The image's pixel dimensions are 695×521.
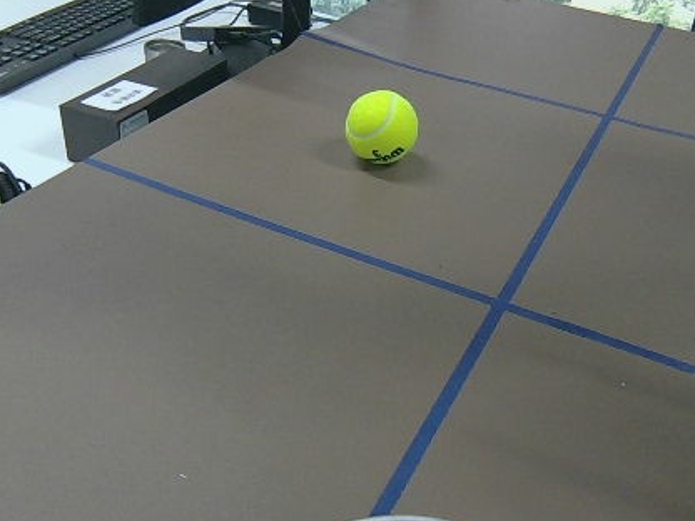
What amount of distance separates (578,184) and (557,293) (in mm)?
186

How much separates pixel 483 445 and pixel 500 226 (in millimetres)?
253

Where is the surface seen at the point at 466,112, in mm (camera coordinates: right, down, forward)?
(132, -163, 854)

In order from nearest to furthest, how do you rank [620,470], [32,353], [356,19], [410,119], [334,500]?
[334,500], [620,470], [32,353], [410,119], [356,19]

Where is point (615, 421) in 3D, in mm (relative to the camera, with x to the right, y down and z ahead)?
(169, 101, 481)

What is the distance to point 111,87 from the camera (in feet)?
3.037

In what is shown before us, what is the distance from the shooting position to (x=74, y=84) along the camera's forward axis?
3.534ft

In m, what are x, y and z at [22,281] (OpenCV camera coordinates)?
(-0.232, 0.015, 0.561)

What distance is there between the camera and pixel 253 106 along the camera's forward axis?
827 millimetres

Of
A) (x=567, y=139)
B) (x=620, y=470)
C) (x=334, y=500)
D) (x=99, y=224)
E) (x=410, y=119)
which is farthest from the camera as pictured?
(x=567, y=139)

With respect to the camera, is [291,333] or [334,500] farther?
[291,333]

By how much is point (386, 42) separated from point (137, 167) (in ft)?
1.445

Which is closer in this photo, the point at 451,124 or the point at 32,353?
the point at 32,353

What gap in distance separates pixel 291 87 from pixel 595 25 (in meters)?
0.523

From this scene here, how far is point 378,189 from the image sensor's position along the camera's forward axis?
0.703 m

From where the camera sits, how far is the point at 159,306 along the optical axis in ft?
1.793

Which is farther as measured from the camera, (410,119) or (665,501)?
(410,119)

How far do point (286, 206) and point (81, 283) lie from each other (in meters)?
0.185

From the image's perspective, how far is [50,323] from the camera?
526mm

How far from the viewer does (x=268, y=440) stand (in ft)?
1.487

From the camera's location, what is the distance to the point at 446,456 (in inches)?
17.70

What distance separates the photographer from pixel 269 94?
0.855 metres

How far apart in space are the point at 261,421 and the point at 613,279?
1.018 feet
